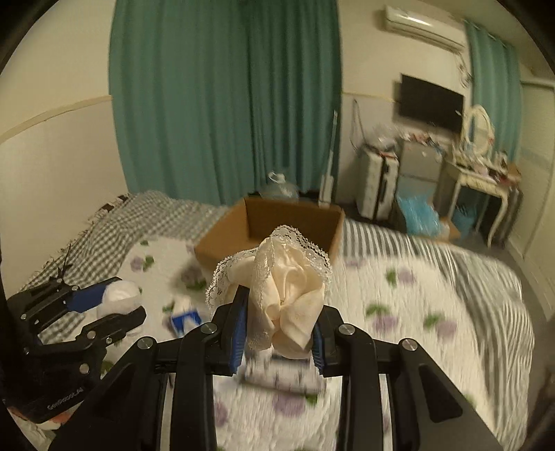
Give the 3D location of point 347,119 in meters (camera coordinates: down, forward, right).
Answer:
(-1.075, 1.772, 0.674)

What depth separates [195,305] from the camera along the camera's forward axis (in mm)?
383

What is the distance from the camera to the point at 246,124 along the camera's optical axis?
1930 millimetres

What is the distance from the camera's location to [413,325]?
0.937ft

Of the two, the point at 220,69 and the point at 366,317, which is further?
the point at 220,69

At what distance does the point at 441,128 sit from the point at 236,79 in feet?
6.58

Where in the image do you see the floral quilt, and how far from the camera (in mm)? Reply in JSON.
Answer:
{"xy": [416, 312], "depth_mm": 306}

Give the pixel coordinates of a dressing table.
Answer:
[482,176]

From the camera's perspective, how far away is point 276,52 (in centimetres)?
158.9

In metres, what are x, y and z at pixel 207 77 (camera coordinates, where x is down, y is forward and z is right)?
(-1.128, 1.208, -0.503)

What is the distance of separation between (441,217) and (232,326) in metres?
2.09

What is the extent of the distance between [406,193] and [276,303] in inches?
74.31

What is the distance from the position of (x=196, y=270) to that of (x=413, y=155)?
175.9 centimetres

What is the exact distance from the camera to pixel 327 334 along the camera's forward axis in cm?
7.5

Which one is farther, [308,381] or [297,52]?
[297,52]

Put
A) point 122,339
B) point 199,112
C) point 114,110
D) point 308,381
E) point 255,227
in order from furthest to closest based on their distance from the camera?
point 199,112 → point 114,110 → point 255,227 → point 122,339 → point 308,381

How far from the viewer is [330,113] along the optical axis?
1847 mm

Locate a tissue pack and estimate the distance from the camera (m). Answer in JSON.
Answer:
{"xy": [281, 371], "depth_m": 0.238}

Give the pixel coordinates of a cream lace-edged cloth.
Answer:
(281, 284)

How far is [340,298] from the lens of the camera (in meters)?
0.37

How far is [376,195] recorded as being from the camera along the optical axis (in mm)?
1663
